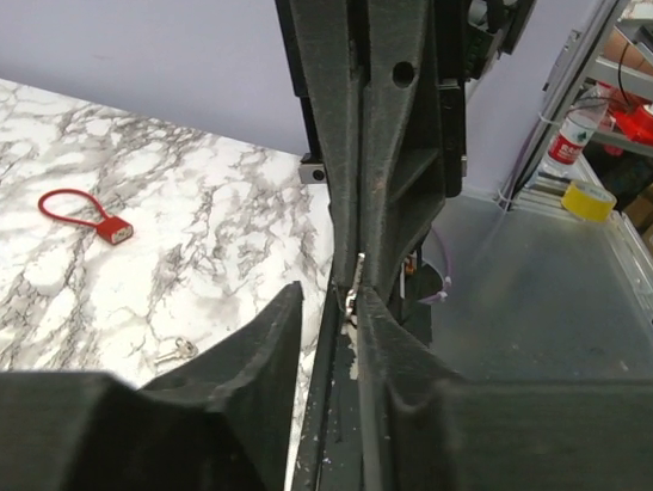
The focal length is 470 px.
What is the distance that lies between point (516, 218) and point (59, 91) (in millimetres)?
891

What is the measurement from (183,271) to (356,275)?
0.494 metres

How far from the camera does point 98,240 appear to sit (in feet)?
2.029

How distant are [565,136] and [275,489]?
1076 millimetres

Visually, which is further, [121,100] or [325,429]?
[121,100]

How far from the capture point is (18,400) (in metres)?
0.033

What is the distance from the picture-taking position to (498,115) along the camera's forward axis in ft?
2.708

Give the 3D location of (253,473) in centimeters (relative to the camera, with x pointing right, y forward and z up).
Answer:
(-1.1, 7.3, -3.5)

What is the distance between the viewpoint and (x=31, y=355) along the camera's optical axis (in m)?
0.488

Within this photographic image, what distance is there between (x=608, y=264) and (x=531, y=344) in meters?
0.312

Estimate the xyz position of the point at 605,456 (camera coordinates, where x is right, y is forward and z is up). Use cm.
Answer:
(1.8, 2.9, -1.4)

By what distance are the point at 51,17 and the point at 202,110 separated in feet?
0.915

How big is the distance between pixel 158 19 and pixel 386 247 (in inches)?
30.75

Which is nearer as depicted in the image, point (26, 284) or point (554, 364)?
point (26, 284)

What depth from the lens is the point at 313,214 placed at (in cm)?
75.5

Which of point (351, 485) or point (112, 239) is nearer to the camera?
point (351, 485)

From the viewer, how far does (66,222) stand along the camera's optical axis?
2.063 feet

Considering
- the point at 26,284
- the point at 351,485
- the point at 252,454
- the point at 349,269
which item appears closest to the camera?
the point at 252,454

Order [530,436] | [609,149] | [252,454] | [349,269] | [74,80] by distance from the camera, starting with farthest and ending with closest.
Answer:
[609,149] > [74,80] > [349,269] > [252,454] > [530,436]

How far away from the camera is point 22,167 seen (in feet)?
2.264

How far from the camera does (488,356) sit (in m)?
0.607

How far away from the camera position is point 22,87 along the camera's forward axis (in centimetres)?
84.3

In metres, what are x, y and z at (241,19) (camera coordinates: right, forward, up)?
(-0.138, 0.763, 0.369)
